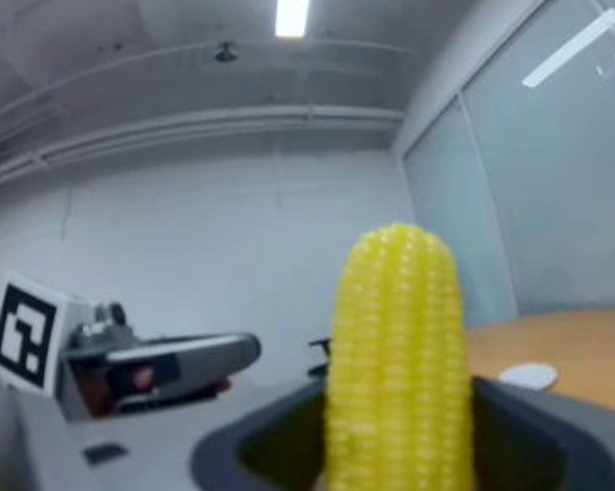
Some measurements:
Q: Where along the depth axis is the spot at (366, 145), counting from the camera?
A: Around 2.90 m.
Q: Can you tell how far the spot at (374, 97) is from the camera?
A: Around 2.83 m.
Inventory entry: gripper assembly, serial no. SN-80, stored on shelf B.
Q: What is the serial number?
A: SN-80
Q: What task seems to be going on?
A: A robot or hand-held gripper seems to be handling a yellow ear of corn.
Q: The spot at (306, 172) vs the spot at (529, 376): is the first one farther from the camera? (yes/no)
A: Yes.
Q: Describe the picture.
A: A yellow corn cob stands close to the camera in a white-walled room, with a dark gripper-like device bearing a black-and-white marker on the left and a wooden surface on the right.
